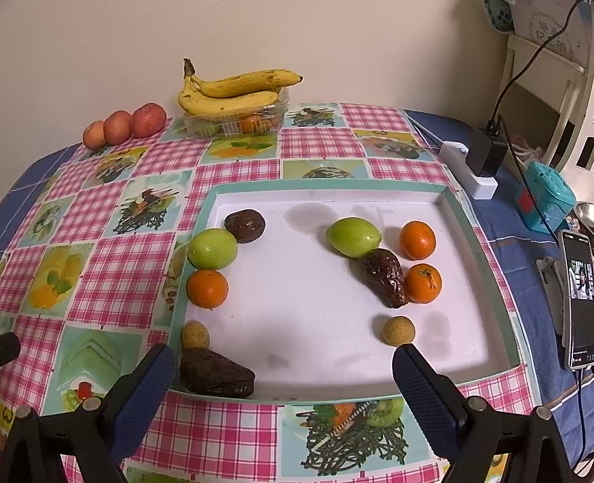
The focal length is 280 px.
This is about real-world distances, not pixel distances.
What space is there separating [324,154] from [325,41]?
0.292m

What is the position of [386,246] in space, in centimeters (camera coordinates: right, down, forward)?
(9.5, 0.4, 28.1)

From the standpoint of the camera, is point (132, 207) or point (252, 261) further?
point (132, 207)

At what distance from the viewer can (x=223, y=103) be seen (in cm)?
40.4

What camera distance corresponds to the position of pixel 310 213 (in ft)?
1.031

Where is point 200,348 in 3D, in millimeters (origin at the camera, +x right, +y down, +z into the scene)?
(-73, 81, 188)

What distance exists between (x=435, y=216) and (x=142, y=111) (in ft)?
1.860

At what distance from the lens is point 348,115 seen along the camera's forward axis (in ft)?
1.653

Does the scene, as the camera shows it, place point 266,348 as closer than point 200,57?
Yes

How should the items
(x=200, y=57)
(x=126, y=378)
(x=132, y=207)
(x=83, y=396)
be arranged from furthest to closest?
(x=200, y=57)
(x=132, y=207)
(x=83, y=396)
(x=126, y=378)

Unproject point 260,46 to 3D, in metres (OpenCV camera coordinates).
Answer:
(-0.068, -0.404, 0.455)

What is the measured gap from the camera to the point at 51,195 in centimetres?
39.1

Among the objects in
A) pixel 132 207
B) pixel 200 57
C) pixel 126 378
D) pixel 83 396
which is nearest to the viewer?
pixel 126 378

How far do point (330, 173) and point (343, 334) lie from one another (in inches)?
8.70

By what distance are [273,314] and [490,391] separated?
0.218 metres

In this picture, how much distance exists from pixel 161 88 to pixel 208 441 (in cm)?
65.8

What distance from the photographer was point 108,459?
0.118 feet

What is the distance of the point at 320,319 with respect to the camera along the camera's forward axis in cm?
22.9

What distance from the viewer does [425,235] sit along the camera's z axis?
250mm

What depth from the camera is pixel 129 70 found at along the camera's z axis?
452 millimetres

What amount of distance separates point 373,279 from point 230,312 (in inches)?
5.15

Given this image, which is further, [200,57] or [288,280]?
[200,57]

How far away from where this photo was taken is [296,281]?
254mm
